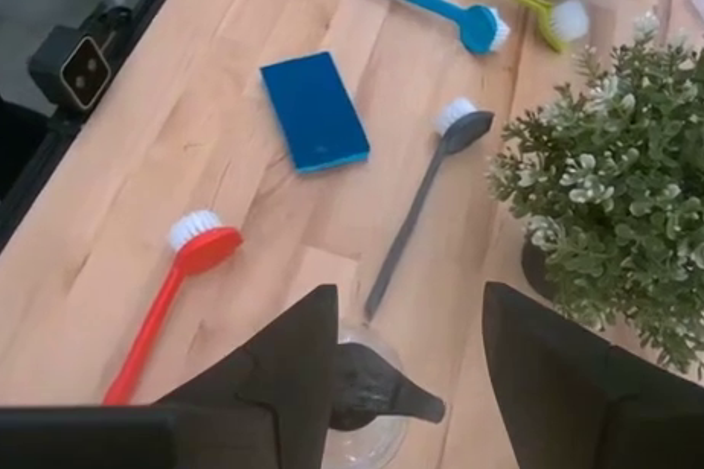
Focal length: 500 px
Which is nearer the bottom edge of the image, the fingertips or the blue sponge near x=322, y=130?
the fingertips

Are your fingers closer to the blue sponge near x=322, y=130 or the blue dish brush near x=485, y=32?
the blue sponge

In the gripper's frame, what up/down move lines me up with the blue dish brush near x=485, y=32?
5.7 cm up

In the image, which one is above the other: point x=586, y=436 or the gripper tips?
the gripper tips

